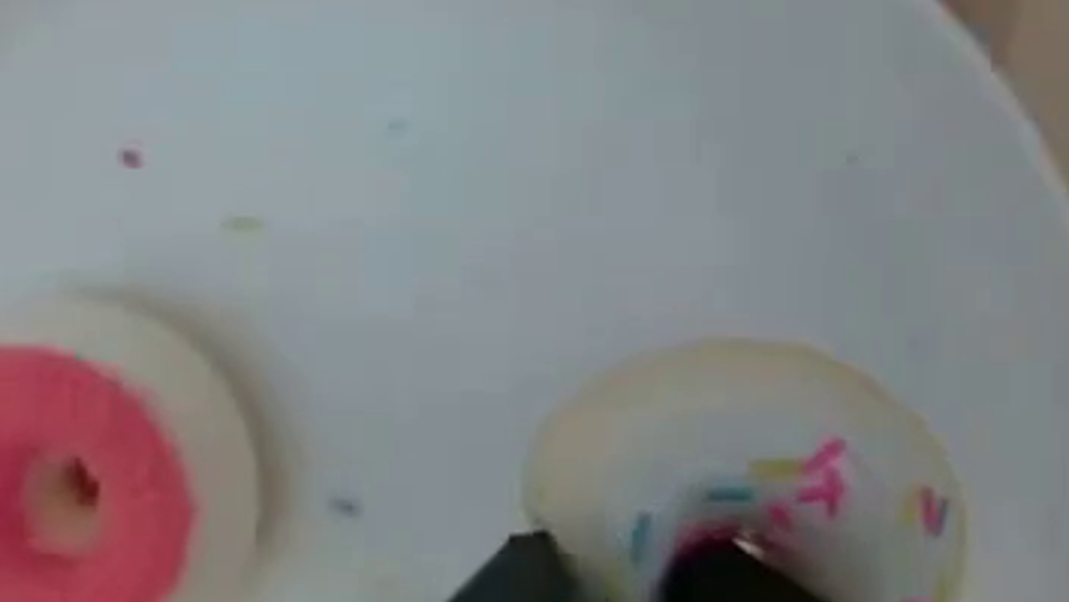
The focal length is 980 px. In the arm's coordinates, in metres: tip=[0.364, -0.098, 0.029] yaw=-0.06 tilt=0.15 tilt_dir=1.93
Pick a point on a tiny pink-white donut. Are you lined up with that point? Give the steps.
Tiny pink-white donut: at (811, 477)
Going straight down, the gripper lands at: (606, 552)
Offset right in the picture ~ 0.021 m
Offset up in the picture ~ 0.011 m
Picture right, in the arm's axes = (cos(yaw), sin(yaw)) = (cos(-0.06), sin(-0.06)) = (0.998, -0.060)
Picture up, in the arm's axes = (-sin(yaw), cos(yaw)) = (0.060, 0.998)
Move = offset right * picture right + offset up * picture up = 0.021 * (0.998, -0.060) + 0.011 * (0.060, 0.998) = (0.022, 0.010) m
Goal = tip + move = (0.364, -0.098) + (0.022, 0.010) = (0.386, -0.088) m
Distance to move = sqrt(0.022**2 + 0.010**2) = 0.024 m
Lined up (within 0.02 m)? 0.024 >= 0.02, so no
